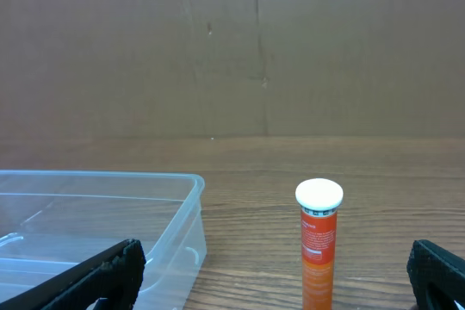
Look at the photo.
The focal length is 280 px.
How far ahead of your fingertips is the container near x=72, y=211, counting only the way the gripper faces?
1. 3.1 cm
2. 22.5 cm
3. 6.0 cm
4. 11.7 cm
2
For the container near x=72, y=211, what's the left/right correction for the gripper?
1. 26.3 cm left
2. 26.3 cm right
1
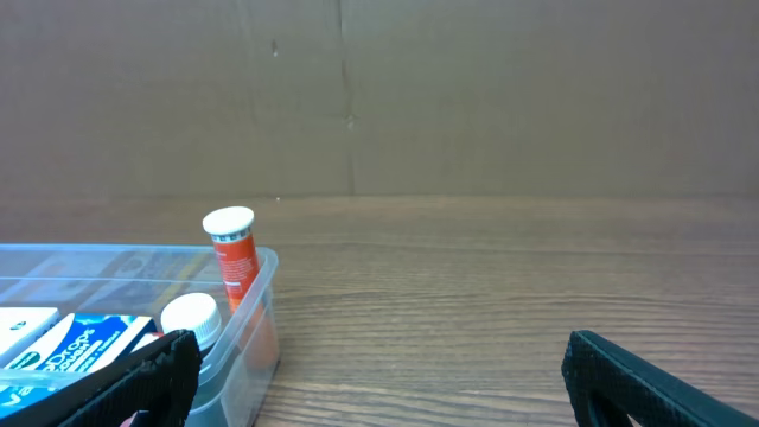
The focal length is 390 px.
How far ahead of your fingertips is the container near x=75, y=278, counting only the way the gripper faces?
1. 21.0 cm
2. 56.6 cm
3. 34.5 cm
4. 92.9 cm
1
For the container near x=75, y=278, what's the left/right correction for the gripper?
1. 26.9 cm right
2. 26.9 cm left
2
